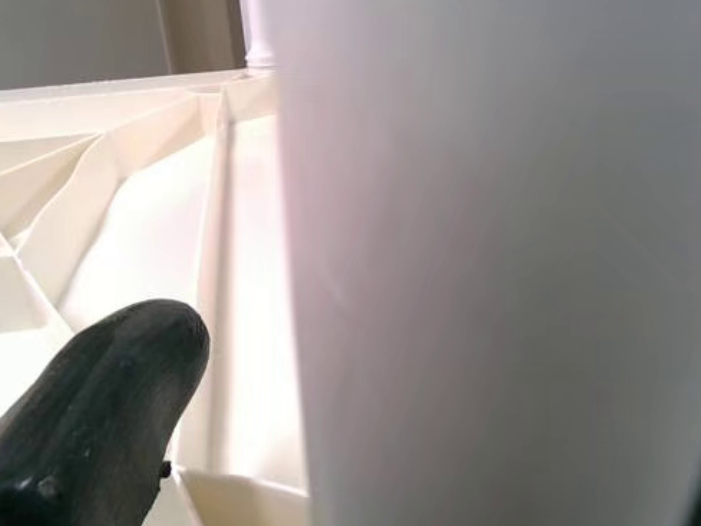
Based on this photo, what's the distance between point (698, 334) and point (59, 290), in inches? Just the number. 8.1
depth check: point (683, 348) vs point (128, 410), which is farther point (683, 348)
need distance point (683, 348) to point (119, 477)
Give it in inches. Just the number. 3.5
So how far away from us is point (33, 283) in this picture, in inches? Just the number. 7.6
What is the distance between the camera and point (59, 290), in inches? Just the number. 8.4
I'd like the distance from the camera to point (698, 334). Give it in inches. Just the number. 4.0
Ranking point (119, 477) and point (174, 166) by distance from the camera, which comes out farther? point (174, 166)
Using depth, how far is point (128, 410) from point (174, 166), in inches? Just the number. 12.6
